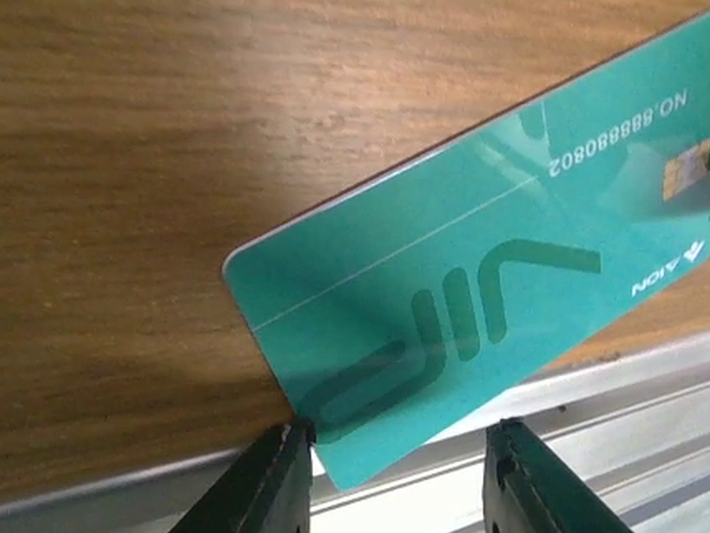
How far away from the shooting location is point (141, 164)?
0.066 meters

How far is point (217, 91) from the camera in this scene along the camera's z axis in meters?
0.065

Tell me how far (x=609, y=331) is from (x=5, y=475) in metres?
0.101

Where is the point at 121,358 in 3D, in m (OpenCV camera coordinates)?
(-0.027, 0.011, 0.077)

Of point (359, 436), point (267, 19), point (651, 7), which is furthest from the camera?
point (359, 436)

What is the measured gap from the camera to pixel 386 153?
0.078 m

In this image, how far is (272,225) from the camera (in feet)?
0.252

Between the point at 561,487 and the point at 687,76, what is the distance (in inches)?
2.56

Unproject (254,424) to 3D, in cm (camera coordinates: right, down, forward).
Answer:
(-1.4, 2.2, 9.4)

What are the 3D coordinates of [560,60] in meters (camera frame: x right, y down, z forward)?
(0.027, -0.027, 0.083)

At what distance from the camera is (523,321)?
0.108 metres

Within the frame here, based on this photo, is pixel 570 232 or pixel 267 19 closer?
pixel 267 19

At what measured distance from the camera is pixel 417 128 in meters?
0.078

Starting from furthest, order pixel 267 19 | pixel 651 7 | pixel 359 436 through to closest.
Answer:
pixel 359 436 → pixel 651 7 → pixel 267 19

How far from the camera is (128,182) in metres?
0.066

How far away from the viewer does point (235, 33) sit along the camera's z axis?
0.206ft

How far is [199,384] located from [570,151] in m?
0.060

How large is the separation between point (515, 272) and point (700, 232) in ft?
0.151

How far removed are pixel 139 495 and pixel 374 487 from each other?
0.042 metres

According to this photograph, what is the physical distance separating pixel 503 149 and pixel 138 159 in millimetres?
47

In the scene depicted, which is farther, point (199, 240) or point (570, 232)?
point (570, 232)

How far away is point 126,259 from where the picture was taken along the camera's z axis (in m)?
0.071

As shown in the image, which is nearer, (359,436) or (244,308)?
(244,308)
